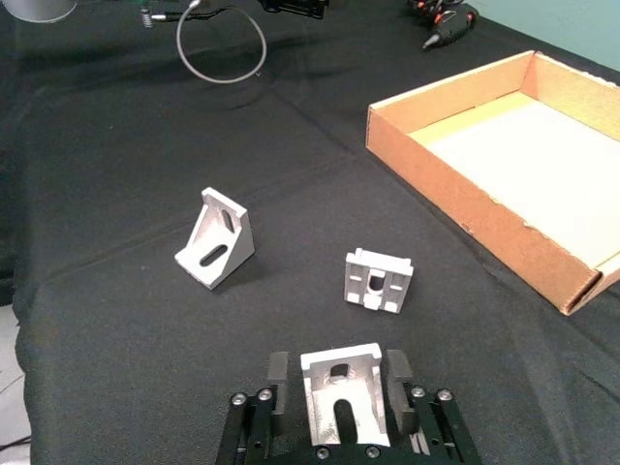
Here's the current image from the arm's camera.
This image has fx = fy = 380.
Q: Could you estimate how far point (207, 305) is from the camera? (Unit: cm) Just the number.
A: 23.3
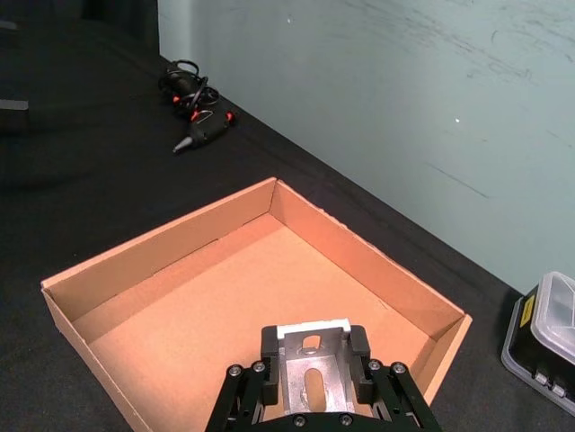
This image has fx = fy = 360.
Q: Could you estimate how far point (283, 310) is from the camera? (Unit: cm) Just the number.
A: 27.1
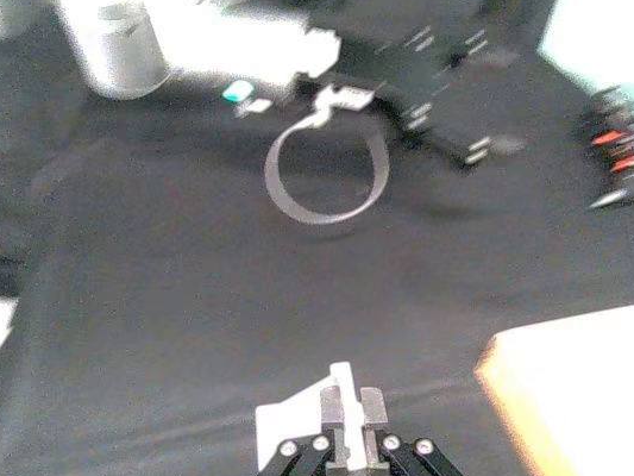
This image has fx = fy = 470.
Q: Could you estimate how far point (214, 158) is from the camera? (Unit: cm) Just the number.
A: 41.3
